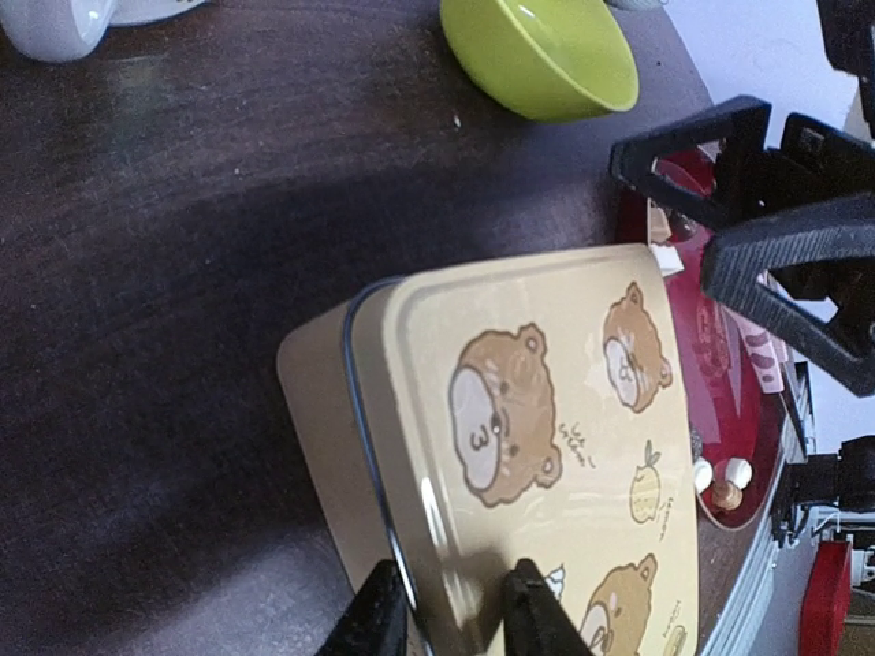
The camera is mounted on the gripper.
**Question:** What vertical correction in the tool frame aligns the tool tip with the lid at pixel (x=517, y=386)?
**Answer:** 36 mm up.

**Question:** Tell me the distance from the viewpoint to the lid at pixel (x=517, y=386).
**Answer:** 100 mm.

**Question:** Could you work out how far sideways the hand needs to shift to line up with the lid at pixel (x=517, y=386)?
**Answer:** 14 mm to the right.

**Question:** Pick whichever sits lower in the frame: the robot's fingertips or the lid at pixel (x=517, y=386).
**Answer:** The robot's fingertips.

